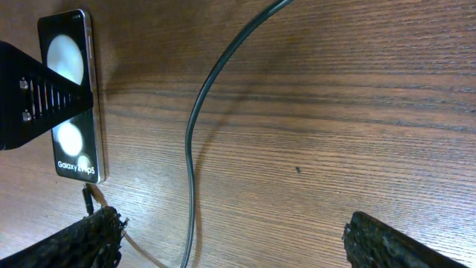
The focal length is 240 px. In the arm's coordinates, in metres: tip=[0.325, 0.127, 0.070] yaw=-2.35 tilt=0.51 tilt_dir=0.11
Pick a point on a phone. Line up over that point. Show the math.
Phone: at (65, 30)
Going straight down, the gripper lands at: (281, 171)
Offset right in the picture ≈ -0.207 m
Offset up in the picture ≈ 0.116 m
Picture right, in the arm's axes = (cos(yaw), sin(yaw)) = (cos(-2.35), sin(-2.35)) = (-0.703, -0.711)
Picture up, in the arm's axes = (-sin(yaw), cos(yaw)) = (0.711, -0.703)
Move = offset right × picture right + offset up × picture up = -0.207 × (-0.703, -0.711) + 0.116 × (0.711, -0.703) = (0.228, 0.066) m
Goal = tip + move = (0.325, 0.127) + (0.228, 0.066) = (0.553, 0.193) m
Length of the move = √(0.228² + 0.066²) = 0.237 m
Lined up already (within 0.02 m)? 0.237 ≥ 0.02, so no
